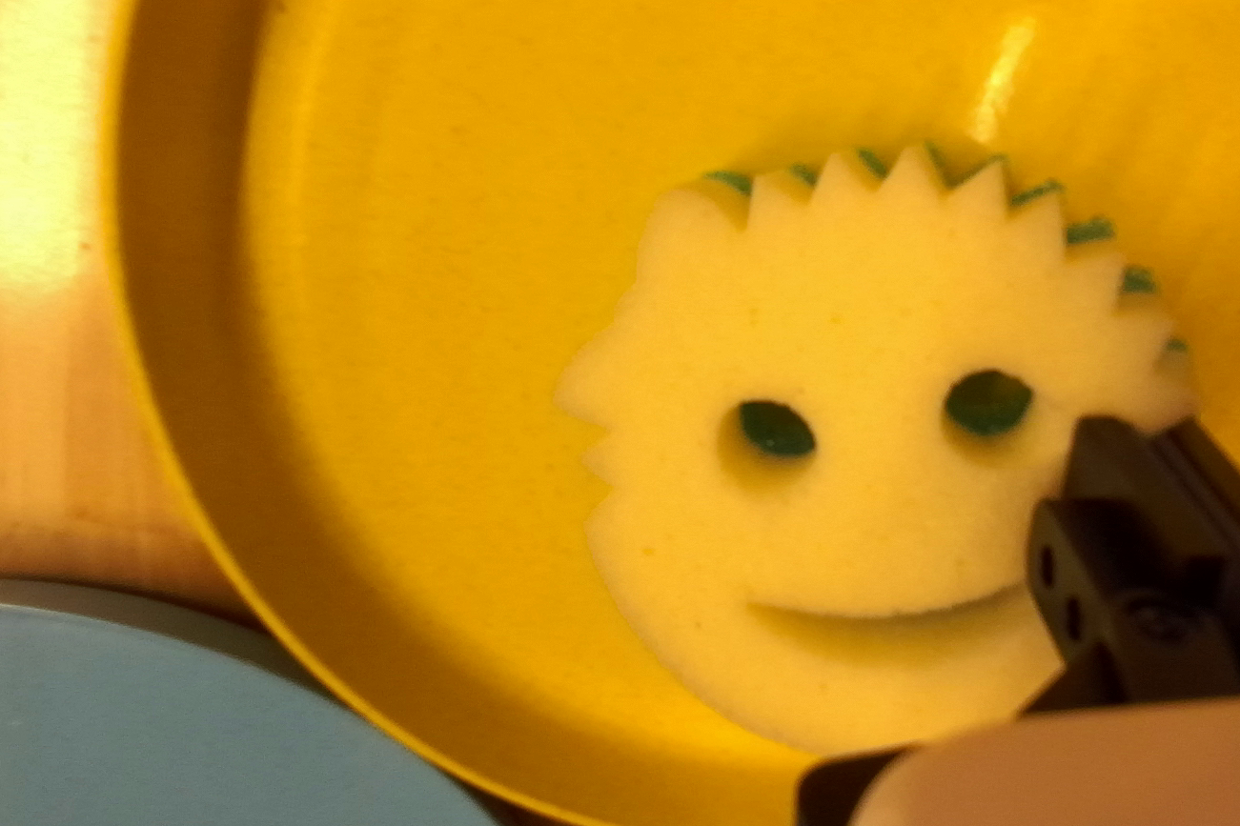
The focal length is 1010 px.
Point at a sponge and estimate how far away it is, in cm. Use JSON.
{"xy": [849, 495], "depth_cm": 15.9}
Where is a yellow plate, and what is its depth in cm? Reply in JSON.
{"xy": [392, 344], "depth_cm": 19.3}
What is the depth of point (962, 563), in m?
0.160
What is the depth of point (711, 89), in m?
0.176
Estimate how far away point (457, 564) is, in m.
0.216
